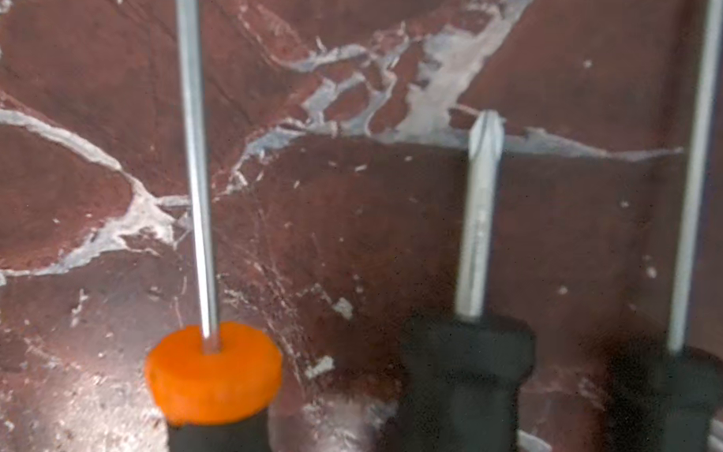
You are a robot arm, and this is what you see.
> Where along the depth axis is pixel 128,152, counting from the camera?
~0.125 metres
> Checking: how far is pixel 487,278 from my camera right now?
~0.130 metres
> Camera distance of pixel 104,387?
~0.130 metres
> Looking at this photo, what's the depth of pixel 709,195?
~0.130 metres
